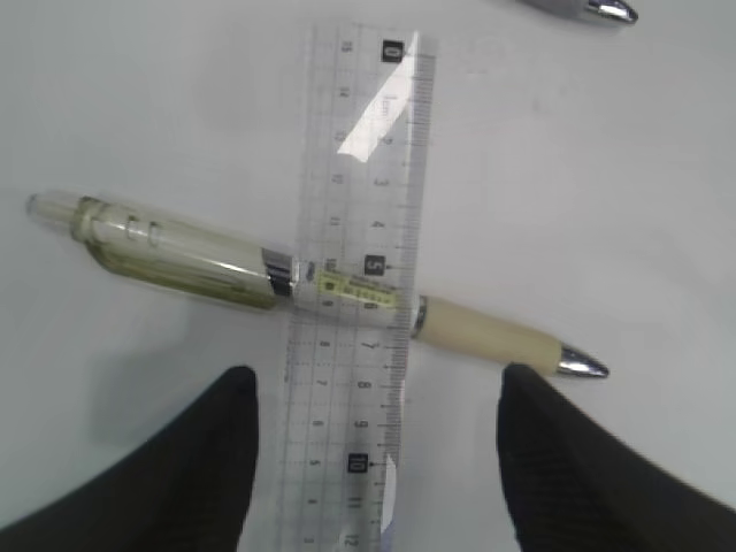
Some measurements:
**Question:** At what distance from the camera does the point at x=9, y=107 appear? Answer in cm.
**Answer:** 13.4 centimeters.

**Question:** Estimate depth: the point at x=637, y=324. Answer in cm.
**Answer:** 16.1 centimeters.

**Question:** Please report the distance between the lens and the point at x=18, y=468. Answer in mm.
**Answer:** 134 millimeters.

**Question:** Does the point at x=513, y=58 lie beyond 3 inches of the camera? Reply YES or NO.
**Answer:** YES.

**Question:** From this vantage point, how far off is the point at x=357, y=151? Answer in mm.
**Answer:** 136 millimeters.

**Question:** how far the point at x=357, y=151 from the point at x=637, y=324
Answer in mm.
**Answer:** 94 millimeters.

